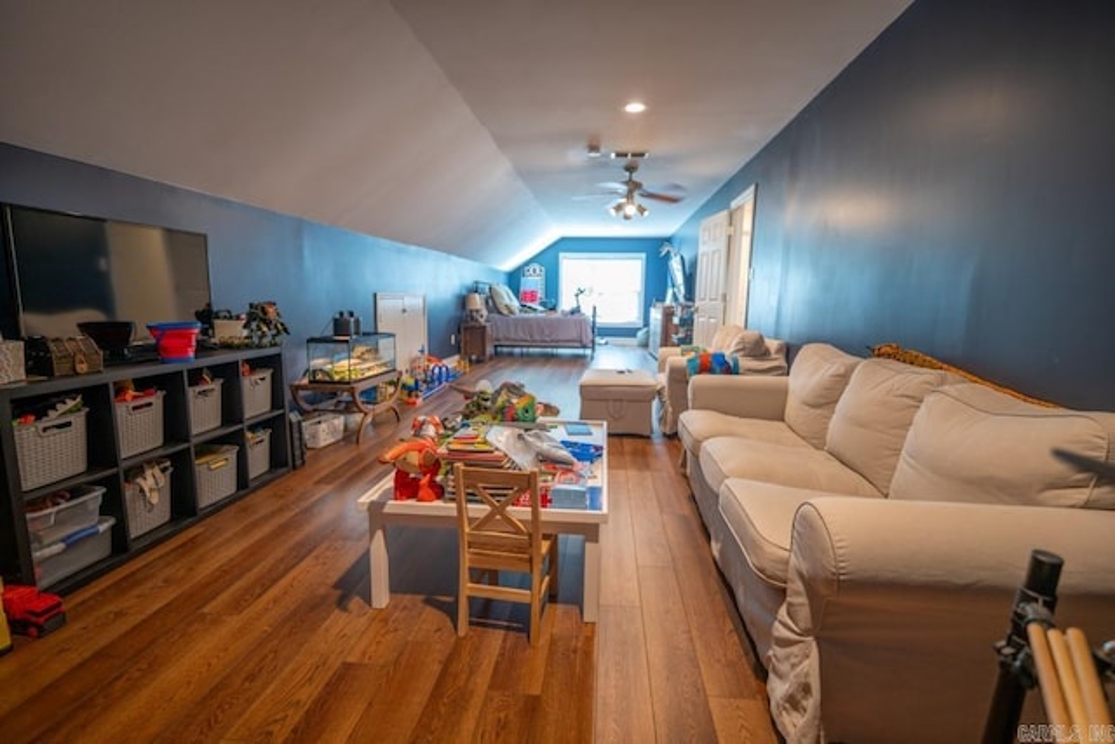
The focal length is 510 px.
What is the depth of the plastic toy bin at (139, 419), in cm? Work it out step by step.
Edge pixels: (138, 391), (138, 454)
Physical size ≈ 26.3 cm
Size in the image = 454 - 391 = 63 px
Distance from the camera = focal length * physical size / size in the image = 510 * 26.3 / 63 = 212.9 cm
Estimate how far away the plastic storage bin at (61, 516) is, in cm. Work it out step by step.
Edge pixels: (26, 518), (105, 490)
Physical size ≈ 30.6 cm
Size in the image = sqrt((105 - 26)^2 + (518 - 490)^2) = 84 px
Distance from the camera = focal length * physical size / size in the image = 510 * 30.6 / 84 = 185.8 cm
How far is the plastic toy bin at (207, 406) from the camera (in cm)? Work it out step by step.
Edge pixels: (205, 379), (205, 432)
Physical size ≈ 25.6 cm
Size in the image = 432 - 379 = 53 px
Distance from the camera = focal length * physical size / size in the image = 510 * 25.6 / 53 = 246.3 cm
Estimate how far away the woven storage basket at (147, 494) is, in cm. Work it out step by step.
Edge pixels: (146, 463), (153, 531)
Physical size ≈ 29.3 cm
Size in the image = sqrt((153 - 146)^2 + (531 - 463)^2) = 68 px
Distance from the camera = focal length * physical size / size in the image = 510 * 29.3 / 68 = 219.8 cm
